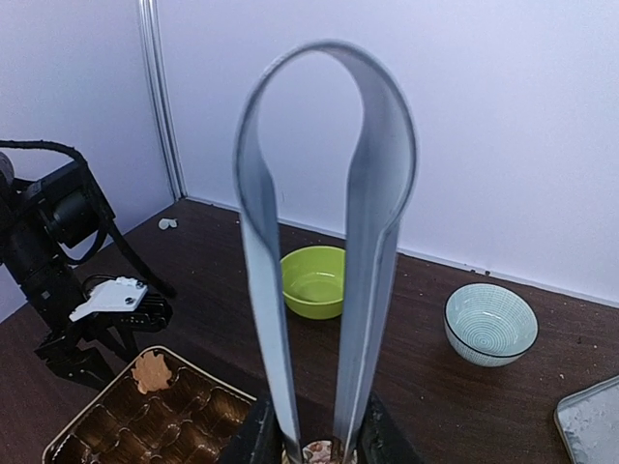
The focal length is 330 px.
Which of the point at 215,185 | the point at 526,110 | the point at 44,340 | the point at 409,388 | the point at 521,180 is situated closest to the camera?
the point at 44,340

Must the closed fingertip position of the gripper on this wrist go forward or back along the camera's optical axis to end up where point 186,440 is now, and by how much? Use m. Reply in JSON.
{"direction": "forward", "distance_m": 0.157}

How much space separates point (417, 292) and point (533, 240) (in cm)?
20.3

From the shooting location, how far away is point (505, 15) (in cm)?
30.5

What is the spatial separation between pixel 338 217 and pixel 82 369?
462 millimetres

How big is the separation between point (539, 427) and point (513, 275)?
276 millimetres

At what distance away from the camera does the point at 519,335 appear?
1.011 feet

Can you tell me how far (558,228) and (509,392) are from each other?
0.258 metres

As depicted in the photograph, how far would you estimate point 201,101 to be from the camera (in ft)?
1.990

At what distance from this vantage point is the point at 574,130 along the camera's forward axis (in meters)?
0.326

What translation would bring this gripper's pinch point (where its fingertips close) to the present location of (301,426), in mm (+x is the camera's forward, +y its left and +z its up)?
(188, 14, -137)

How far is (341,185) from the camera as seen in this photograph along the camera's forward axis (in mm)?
549

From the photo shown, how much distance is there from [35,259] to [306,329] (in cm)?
30.9

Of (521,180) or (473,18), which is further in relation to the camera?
(521,180)

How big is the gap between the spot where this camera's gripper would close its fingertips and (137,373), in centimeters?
25.9

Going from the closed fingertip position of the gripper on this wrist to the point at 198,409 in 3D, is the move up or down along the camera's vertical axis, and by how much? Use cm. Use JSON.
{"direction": "down", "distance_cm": 11.6}

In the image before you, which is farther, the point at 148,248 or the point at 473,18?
the point at 148,248

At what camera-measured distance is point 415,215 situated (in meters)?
0.509

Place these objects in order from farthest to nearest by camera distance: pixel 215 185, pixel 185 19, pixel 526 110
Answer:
pixel 215 185, pixel 185 19, pixel 526 110

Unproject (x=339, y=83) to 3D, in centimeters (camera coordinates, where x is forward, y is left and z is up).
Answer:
(46.4, -3.9, 22.1)

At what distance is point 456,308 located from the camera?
1.134 feet

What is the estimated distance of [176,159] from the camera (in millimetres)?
723

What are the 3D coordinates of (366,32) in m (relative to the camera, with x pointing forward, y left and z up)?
(0.406, -0.074, 0.281)

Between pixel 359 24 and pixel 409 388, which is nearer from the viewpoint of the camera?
pixel 409 388

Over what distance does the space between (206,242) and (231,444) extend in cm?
53.2

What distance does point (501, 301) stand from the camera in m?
0.344

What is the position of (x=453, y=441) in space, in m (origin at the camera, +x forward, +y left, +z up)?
(0.251, -0.134, -0.204)
